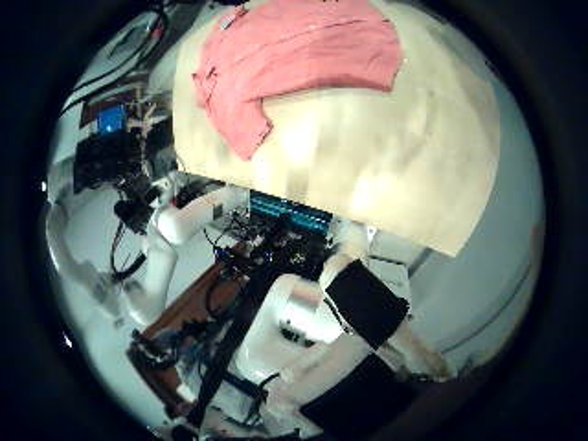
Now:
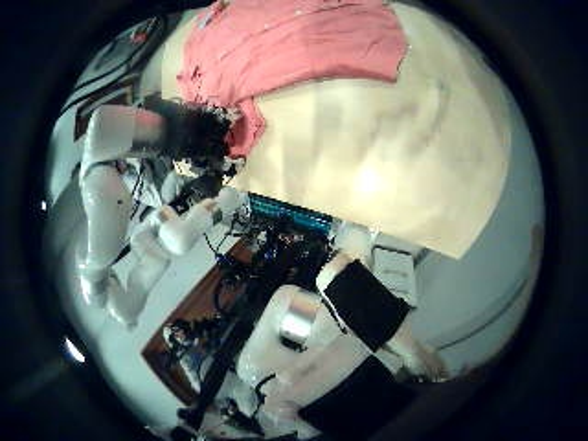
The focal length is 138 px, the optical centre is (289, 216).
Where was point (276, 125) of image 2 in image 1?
[281, 127]
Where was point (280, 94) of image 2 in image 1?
[287, 98]
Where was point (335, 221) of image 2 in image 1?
[333, 221]
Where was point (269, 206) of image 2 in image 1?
[269, 206]
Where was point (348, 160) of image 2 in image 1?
[347, 161]
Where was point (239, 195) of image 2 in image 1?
[240, 194]
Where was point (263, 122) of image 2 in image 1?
[269, 123]
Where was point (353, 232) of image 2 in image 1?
[352, 232]
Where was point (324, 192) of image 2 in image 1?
[324, 191]
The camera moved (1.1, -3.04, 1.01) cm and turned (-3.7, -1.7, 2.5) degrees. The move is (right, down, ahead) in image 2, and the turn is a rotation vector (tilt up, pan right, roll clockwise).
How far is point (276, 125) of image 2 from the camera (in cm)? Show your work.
In image 1: (281, 127)
Lens distortion: too large to triangulate
Estimated depth ~ 27.8 cm
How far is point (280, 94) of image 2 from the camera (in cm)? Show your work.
In image 1: (287, 98)
Lens distortion: too large to triangulate
Estimated depth ~ 23.1 cm
